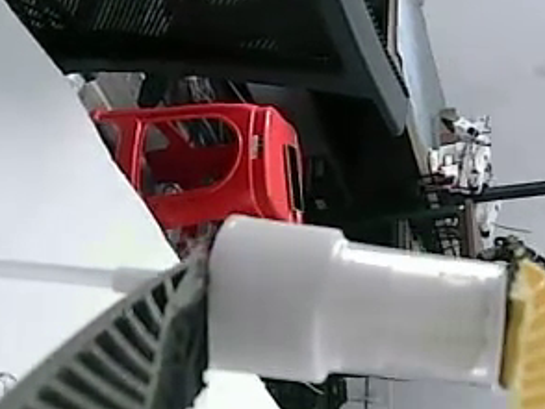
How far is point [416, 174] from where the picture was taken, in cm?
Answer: 215.6cm
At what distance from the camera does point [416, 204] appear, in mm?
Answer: 2125mm
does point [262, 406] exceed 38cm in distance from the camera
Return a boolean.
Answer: true
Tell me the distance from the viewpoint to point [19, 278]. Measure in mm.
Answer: 435mm
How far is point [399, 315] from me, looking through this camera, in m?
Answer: 0.120m
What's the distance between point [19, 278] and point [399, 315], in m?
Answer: 0.347m
